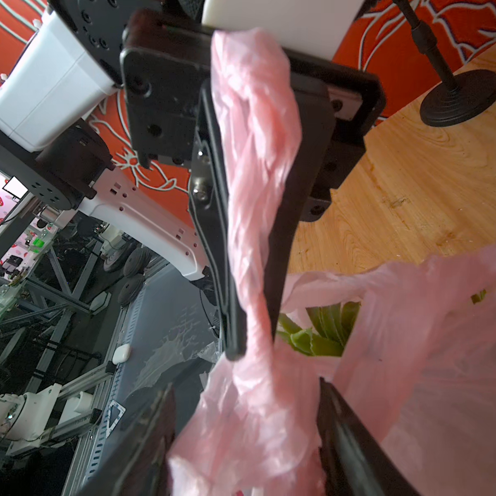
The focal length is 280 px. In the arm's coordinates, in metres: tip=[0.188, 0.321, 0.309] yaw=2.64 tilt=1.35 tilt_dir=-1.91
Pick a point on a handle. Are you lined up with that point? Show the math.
Handle: pixel (258, 172)
Spot straight below the gripper: (248, 400)
Offset right in the picture ≈ 0.041 m
Offset up in the picture ≈ 0.027 m
Picture right, in the arm's axes = (cos(yaw), sin(yaw)) = (cos(2.64), sin(2.64)) = (-0.877, 0.481)
Picture up, in the arm's axes = (-sin(yaw), cos(yaw)) = (-0.481, -0.877)
Move = offset right × picture right + offset up × picture up = 0.041 × (-0.877, 0.481) + 0.027 × (-0.481, -0.877) = (-0.049, -0.004) m
Goal = tip + move = (0.188, 0.321) + (-0.049, -0.004) = (0.139, 0.317) m
Length of the move = √((-0.049)² + (-0.004)²) = 0.049 m
Lined up (within 0.02 m)? 0.049 ≥ 0.02, so no
